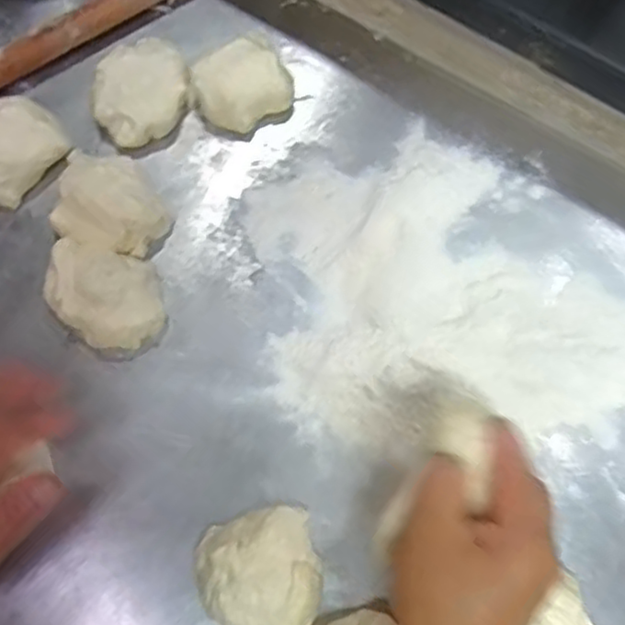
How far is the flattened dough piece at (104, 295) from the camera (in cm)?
49.6
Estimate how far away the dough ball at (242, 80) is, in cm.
56.3
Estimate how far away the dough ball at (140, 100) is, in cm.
55.5
